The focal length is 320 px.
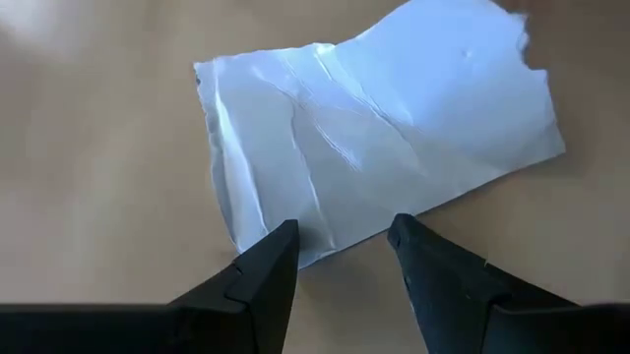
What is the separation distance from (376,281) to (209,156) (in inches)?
2.96

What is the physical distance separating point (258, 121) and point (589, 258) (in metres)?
0.123

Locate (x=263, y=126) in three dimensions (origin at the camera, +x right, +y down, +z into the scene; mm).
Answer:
(-19, -19, 113)

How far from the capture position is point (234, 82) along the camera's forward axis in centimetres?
11.5

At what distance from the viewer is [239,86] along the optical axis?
0.115 metres

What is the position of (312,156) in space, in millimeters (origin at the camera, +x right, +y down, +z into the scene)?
(-2, -8, 111)

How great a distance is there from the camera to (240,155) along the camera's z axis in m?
0.113

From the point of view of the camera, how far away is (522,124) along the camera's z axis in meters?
0.106

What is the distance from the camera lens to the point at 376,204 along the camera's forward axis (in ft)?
0.360

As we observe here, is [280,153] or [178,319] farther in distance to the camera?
[280,153]

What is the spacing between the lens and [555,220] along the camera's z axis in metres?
0.108

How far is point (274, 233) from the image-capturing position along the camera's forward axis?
9.2 centimetres

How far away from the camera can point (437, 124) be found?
10.6 cm

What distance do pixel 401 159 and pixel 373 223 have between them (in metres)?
0.024

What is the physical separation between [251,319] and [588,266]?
11.5cm

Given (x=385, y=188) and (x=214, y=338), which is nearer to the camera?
(x=214, y=338)

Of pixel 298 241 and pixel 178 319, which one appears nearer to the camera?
pixel 178 319

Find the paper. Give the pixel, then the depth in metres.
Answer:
(379, 138), 0.109 metres
